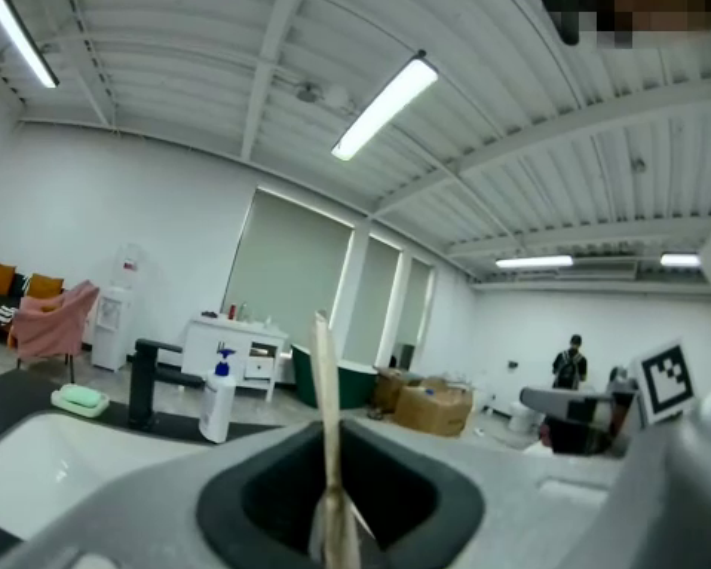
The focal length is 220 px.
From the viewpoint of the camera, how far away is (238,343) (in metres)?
1.908

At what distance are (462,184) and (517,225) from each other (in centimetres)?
135.7

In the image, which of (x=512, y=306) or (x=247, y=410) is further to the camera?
(x=512, y=306)

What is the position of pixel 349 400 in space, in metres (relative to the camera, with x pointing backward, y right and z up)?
(-2.444, -0.045, -1.371)

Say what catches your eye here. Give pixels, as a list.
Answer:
- tube (324,395)

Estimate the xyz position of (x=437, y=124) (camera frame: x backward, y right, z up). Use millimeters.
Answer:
(-1703, 716, 1365)

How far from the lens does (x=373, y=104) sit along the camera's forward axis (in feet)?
4.421

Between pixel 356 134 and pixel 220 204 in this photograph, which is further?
pixel 220 204

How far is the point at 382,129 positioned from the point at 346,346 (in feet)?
8.857

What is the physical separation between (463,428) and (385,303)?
211.6 centimetres

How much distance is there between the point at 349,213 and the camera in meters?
3.285

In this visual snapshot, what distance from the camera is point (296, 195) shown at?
287.7 centimetres

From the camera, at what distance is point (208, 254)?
224.2cm

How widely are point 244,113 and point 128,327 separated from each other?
2.467 metres

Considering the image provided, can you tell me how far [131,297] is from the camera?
1.568 meters

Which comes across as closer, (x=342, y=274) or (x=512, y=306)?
(x=342, y=274)

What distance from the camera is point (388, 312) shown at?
3.632m

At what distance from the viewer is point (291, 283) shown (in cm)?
281.3
